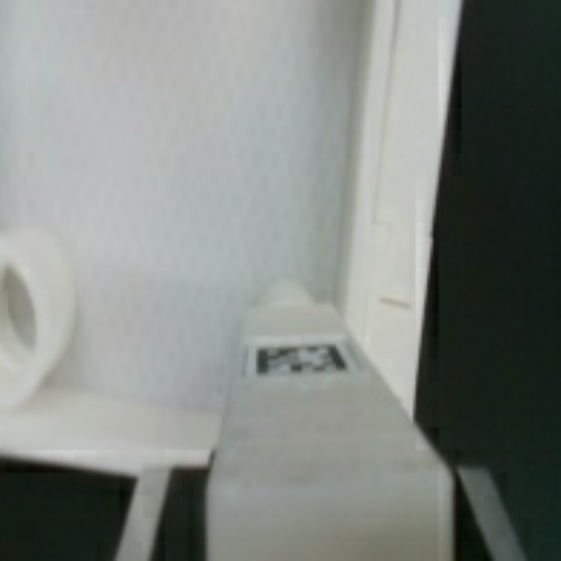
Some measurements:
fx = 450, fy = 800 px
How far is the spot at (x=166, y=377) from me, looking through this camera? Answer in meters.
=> 0.187 meters
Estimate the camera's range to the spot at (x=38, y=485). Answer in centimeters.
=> 19.3 centimeters
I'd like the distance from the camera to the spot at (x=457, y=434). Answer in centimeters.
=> 19.6 centimeters
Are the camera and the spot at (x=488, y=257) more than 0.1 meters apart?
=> yes
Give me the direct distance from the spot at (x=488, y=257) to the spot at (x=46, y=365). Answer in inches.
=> 6.8 inches
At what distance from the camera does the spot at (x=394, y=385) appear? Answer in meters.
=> 0.163 meters
